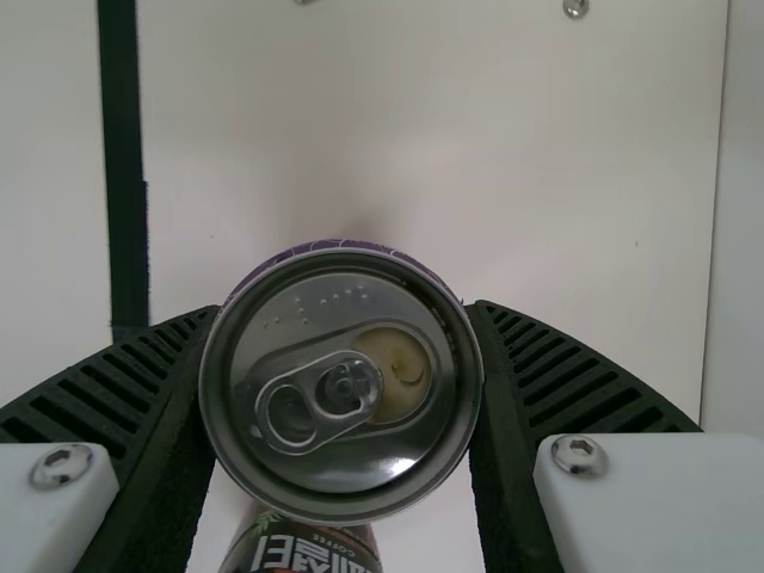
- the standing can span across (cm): 5
